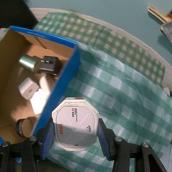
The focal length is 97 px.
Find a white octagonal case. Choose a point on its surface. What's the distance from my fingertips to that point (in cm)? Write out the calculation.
Where the fingertips would meet: pixel (76, 122), depth ≈ 12.9 cm
White octagonal case: pixel (75, 125), depth ≈ 10.6 cm
Forward = object depth − fingertip depth = 10.6 − 12.9 = -2.3 cm
Right of the fingertips ≈ -0.1 cm
Down from the fingertips ≈ -0.4 cm
Total distance = √(forward² + right² + down²) = √((-2.3)² + (-0.1)² + (-0.4)²) = 2.3 cm
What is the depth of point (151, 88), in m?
0.243
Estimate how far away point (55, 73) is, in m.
0.225
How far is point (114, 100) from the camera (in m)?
0.259
